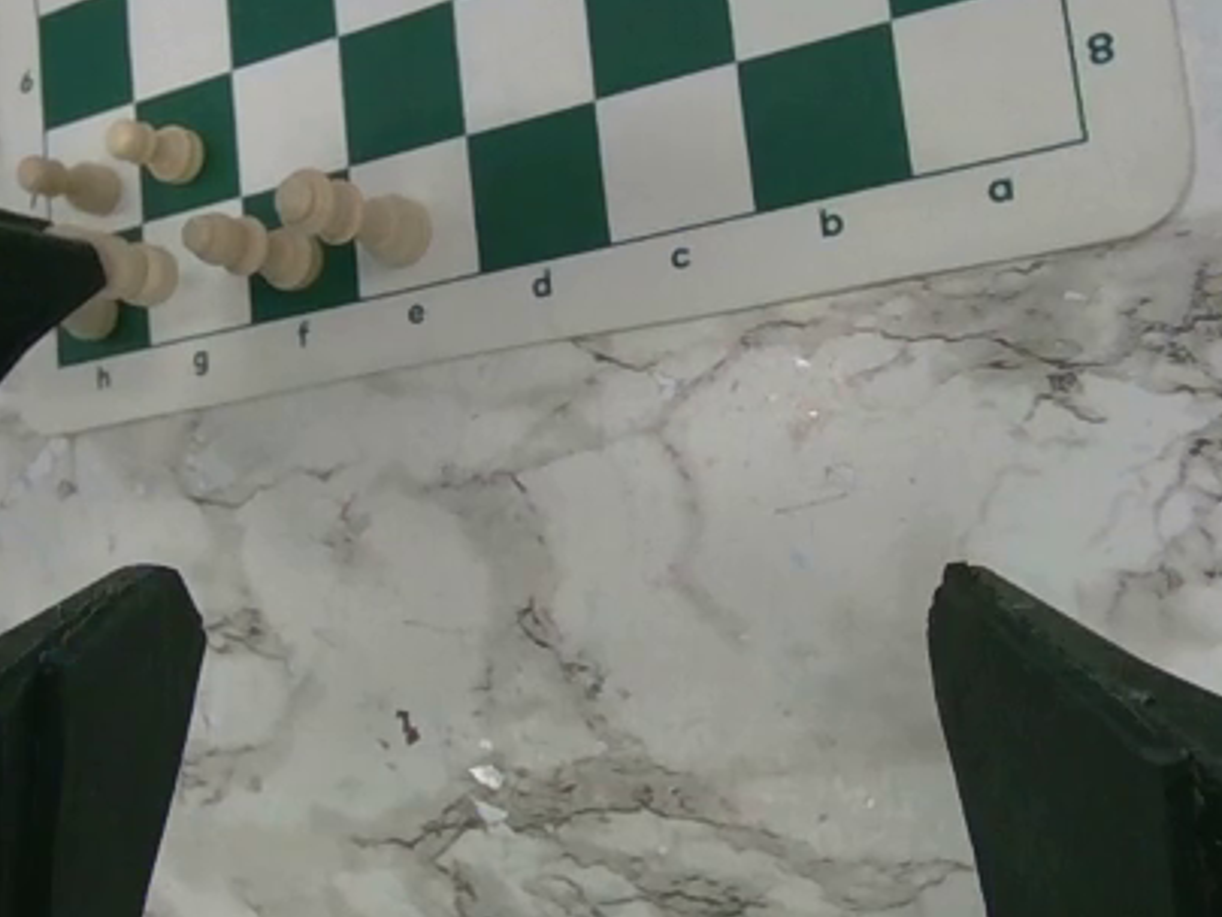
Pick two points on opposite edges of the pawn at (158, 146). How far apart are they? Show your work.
Physical size: about 2.6 cm
Edges: (115, 125), (202, 168)
Size in pixels = sqrt((202 - 115)^2 + (168 - 125)^2) = 97 px
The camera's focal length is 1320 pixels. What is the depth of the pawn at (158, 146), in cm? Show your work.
Depth = focal length * physical size / size in pixels = 1320 * 2.6 / 97 = 35.4 cm
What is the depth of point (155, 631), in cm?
13.6
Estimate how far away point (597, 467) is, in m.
0.323
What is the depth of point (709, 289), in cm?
31.1
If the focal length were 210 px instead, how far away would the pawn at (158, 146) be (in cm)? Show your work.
Depth = focal length * physical size / size in pixels = 210 * 2.6 / 97 = 5.6 cm
